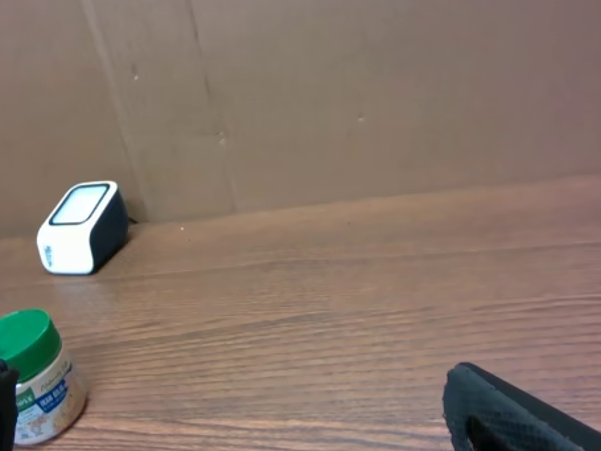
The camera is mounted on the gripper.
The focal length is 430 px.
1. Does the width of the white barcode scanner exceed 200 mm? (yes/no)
no
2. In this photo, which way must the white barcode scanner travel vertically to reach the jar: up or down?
down
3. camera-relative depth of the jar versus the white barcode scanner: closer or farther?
closer
